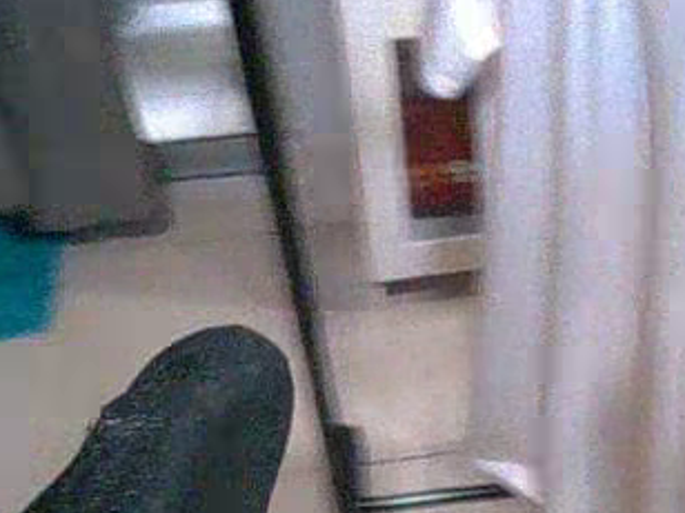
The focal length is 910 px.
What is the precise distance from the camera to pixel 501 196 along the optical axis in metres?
0.81

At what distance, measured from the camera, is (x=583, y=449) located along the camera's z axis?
863 mm

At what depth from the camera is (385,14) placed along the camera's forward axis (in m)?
1.07

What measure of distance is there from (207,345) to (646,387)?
0.73 metres

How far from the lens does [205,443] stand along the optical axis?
0.08 meters

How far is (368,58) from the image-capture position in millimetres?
1095

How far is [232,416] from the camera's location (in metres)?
0.09

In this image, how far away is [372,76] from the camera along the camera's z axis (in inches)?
43.58

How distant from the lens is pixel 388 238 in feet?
4.08

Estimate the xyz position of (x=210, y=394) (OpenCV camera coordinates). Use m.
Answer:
(-0.012, 0.013, 0.086)

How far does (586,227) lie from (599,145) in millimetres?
78

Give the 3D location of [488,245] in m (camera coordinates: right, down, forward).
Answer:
(0.140, -0.011, 0.857)

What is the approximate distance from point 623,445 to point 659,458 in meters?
0.06

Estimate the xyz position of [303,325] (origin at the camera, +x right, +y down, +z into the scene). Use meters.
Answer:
(-0.031, 0.059, 0.782)

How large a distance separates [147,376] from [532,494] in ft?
3.15

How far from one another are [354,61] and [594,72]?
0.47 m

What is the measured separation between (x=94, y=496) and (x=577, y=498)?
0.90 metres

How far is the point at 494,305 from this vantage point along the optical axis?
0.89m
